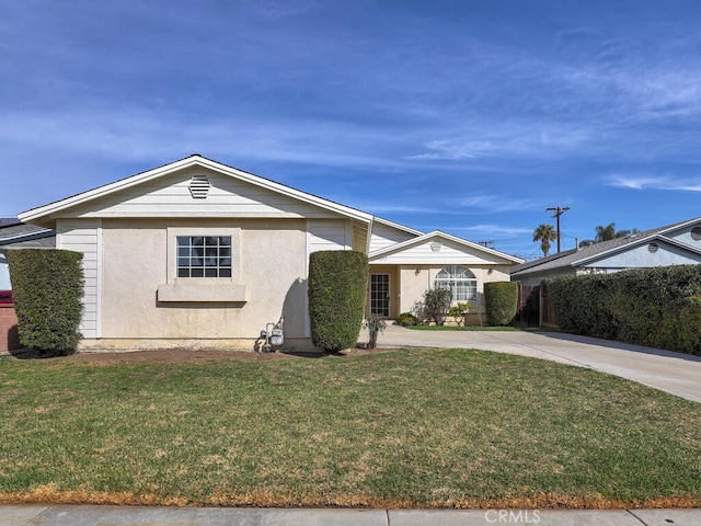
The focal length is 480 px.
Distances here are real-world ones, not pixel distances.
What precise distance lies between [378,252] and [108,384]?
47.8ft

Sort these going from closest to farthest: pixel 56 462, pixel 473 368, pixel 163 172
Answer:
pixel 56 462 < pixel 473 368 < pixel 163 172

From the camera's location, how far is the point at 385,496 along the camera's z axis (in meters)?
3.80

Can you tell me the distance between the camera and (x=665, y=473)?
4.23 meters

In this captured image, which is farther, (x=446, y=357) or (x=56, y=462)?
(x=446, y=357)

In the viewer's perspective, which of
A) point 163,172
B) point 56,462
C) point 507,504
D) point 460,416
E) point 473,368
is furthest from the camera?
point 163,172

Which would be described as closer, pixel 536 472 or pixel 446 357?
pixel 536 472

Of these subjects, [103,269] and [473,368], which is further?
[103,269]

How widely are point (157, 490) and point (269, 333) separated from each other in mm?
7109

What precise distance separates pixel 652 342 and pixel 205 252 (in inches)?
477

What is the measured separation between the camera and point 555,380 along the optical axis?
314 inches

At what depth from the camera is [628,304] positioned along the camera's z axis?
46.0 ft

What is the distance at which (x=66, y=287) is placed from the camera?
10352 millimetres

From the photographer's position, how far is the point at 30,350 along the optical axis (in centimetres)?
1111

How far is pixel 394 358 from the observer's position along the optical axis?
10000 millimetres

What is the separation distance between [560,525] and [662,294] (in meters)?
11.4

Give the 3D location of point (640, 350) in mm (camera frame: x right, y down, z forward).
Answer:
(7579, 2278, 12453)

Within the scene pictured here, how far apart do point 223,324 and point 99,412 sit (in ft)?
17.0

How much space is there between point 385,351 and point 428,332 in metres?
6.44

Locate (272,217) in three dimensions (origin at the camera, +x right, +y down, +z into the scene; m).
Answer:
(-1.82, -1.06, 11.08)

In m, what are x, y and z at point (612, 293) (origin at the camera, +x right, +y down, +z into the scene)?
(8.24, 0.95, 14.95)

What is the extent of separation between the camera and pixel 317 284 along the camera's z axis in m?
10.1

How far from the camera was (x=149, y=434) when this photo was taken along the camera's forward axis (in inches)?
204
